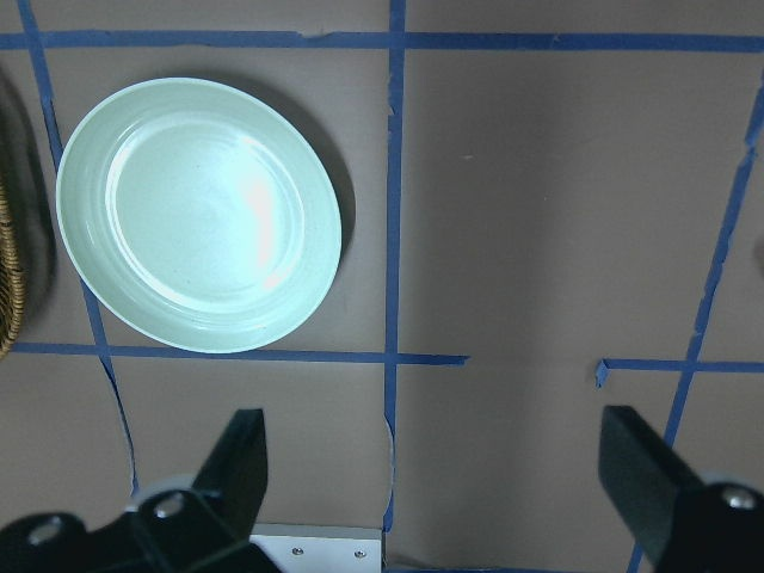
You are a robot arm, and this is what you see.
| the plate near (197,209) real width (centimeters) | 19.5 |
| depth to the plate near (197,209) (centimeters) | 39.9 |
